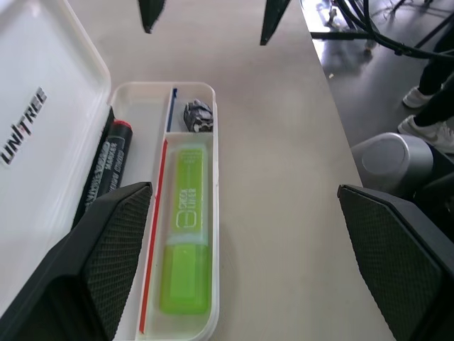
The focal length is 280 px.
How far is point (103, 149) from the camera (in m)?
0.190
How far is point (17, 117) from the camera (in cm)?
14.3
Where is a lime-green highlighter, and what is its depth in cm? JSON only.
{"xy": [185, 280], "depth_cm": 14.2}
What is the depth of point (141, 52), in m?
0.282
